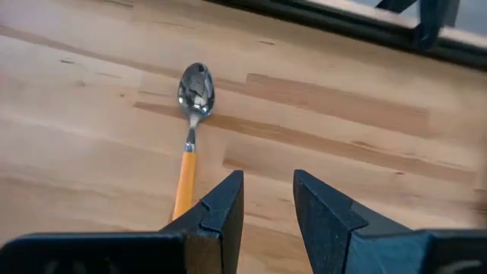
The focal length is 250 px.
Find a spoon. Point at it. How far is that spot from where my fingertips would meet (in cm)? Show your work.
Where the fingertips would meet: at (272, 179), depth ≈ 10.9 cm
Spoon: at (195, 90), depth ≈ 27.0 cm
Forward = object depth − fingertip depth = 27.0 − 10.9 = 16.1 cm
Right of the fingertips ≈ -6.8 cm
Down from the fingertips ≈ -7.0 cm
Distance = √(forward² + right² + down²) = √(16.1² + (-6.8)² + (-7.0)²) = 18.8 cm
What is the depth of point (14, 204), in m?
0.272
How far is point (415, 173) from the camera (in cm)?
29.7
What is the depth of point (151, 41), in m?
0.284
